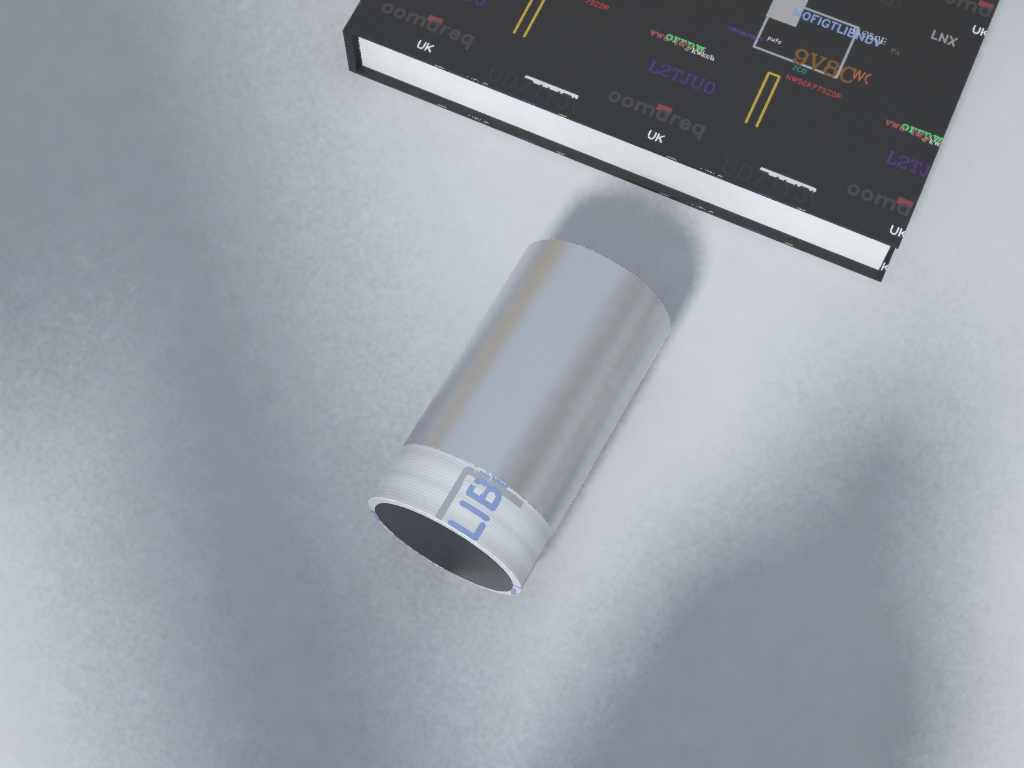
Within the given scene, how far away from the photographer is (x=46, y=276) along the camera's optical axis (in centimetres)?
32.9

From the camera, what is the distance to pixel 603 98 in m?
0.327

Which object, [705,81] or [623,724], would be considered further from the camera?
[705,81]

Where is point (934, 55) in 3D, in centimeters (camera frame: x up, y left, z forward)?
(7.0, -9.0, 33.2)

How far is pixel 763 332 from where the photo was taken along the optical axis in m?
0.325

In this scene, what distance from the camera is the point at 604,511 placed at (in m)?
0.310

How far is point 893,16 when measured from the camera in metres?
0.335

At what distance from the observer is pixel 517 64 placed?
0.330 meters

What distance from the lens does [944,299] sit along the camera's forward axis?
0.328 m

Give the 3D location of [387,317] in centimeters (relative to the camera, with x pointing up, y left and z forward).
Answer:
(1.4, 2.6, 32.6)

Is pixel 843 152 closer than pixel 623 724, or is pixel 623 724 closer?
pixel 623 724

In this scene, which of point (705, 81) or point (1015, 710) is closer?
point (1015, 710)

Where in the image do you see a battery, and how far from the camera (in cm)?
[522,415], 28.3 cm

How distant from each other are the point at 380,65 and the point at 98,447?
0.104m

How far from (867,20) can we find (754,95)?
32mm

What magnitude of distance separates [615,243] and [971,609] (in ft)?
0.342

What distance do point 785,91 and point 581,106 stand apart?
4.3cm

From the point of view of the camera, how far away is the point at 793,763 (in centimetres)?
29.2
